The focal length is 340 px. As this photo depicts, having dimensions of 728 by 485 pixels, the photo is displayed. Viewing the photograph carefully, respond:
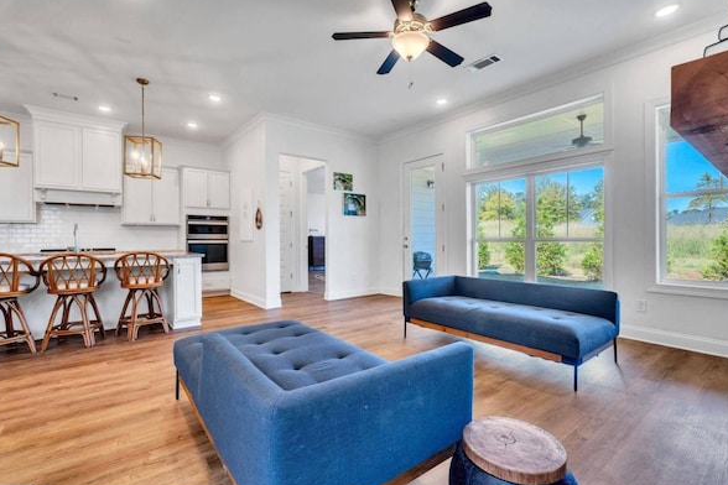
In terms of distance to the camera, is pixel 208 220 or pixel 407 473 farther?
pixel 208 220

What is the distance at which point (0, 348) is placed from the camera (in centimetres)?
333

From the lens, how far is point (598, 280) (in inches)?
149

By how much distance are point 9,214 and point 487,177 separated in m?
6.78

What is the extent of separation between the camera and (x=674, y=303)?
320 centimetres

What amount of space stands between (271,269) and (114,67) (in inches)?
119

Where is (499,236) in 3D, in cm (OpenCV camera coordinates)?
(190, -7, 471)

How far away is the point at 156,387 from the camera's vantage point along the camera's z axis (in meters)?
2.46

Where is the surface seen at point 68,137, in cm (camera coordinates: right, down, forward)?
(-433, -153, 502)

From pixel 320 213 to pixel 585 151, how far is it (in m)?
9.26

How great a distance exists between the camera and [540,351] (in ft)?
8.19

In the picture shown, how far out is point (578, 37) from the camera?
326 centimetres

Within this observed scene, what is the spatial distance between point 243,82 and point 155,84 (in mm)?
1077

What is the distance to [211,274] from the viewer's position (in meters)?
6.31

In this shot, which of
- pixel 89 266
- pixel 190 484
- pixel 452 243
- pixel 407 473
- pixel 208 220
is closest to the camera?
pixel 407 473

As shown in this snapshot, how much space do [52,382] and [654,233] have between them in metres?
5.40

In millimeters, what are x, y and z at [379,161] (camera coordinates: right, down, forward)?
(304, -1558, 6546)

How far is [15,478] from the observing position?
1533mm

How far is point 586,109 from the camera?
3.95 m

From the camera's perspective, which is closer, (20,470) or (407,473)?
(407,473)

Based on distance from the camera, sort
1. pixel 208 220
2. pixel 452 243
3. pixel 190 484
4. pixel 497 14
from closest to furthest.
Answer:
pixel 190 484
pixel 497 14
pixel 452 243
pixel 208 220

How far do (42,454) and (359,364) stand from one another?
1668 mm

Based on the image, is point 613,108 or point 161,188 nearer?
point 613,108
